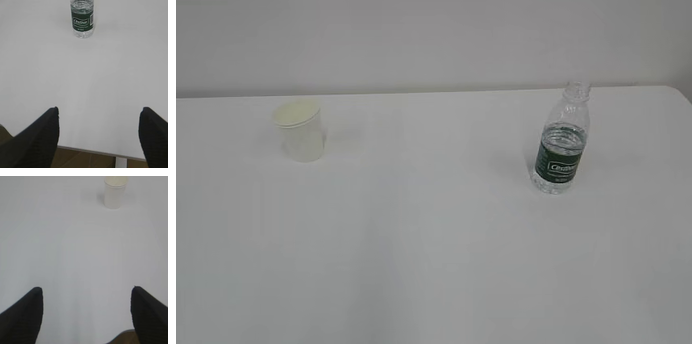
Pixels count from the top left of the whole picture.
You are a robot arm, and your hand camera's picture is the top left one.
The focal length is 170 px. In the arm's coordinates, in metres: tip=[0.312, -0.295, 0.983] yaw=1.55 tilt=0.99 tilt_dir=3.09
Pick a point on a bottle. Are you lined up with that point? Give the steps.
Bottle: at (82, 19)
Spot straight below the gripper: (91, 158)
Offset right in the image ≈ -0.026 m
Offset up in the image ≈ 0.323 m
Image right, in the arm's axes = (cos(yaw), sin(yaw)) = (cos(1.55), sin(1.55)) = (0.021, 1.000)
Image up, in the arm's axes = (-sin(yaw), cos(yaw)) = (-1.000, 0.021)
Move = offset right * image right + offset up * image up = -0.026 * (0.021, 1.000) + 0.323 * (-1.000, 0.021) = (-0.324, -0.019) m
Goal = tip + move = (0.312, -0.295) + (-0.324, -0.019) = (-0.012, -0.314) m
Length of the move = sqrt((-0.324)^2 + (-0.019)^2) = 0.325 m
Lined up (within 0.02 m)? 0.325 >= 0.02, so no
